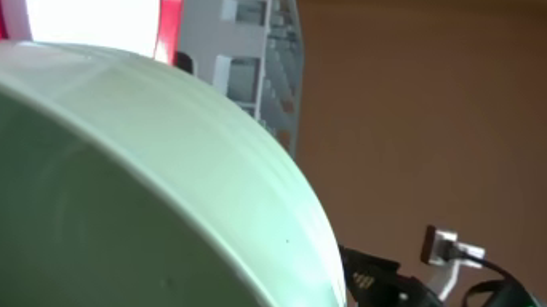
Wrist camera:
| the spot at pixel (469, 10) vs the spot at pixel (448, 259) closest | The spot at pixel (448, 259). |
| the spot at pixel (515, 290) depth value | 19.5 inches. |
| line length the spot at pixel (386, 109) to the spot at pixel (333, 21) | 8.5 inches. |
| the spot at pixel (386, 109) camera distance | 41.4 inches. |
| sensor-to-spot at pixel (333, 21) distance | 42.3 inches. |
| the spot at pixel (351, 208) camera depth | 41.5 inches. |
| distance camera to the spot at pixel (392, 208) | 40.9 inches. |
